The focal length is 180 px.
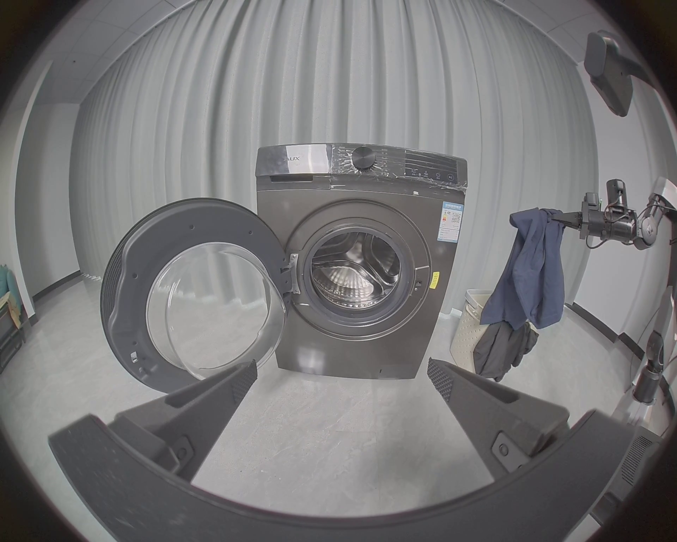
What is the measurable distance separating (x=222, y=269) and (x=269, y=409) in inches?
35.64

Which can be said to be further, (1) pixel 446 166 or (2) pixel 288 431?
(2) pixel 288 431

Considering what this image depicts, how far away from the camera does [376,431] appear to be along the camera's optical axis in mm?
493

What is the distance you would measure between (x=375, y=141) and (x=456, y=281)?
37.89 inches

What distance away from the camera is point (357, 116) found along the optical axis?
80.7 cm

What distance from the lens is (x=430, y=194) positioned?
43.6 cm

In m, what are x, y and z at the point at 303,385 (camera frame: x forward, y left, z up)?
(0.666, 0.141, -0.474)

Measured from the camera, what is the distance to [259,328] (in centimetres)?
46.0

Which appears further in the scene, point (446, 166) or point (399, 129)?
point (399, 129)

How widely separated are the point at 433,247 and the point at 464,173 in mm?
230

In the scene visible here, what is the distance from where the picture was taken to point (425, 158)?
406 millimetres

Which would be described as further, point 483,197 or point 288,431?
point 483,197

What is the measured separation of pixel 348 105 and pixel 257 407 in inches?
58.89

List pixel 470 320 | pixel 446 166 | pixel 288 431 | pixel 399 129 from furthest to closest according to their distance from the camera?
pixel 399 129 → pixel 470 320 → pixel 288 431 → pixel 446 166

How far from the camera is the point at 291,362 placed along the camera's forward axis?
2.280 ft

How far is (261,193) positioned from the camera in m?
0.473

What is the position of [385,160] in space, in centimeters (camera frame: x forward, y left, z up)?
(41.6, -12.0, 27.9)

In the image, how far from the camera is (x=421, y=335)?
59.4 centimetres

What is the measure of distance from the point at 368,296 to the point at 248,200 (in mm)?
863

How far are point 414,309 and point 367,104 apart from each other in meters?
1.020

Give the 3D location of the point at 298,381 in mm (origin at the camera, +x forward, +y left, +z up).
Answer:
(681, 163, -468)

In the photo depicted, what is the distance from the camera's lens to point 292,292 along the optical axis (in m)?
0.584

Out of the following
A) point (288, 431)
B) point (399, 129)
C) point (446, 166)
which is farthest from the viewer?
point (399, 129)
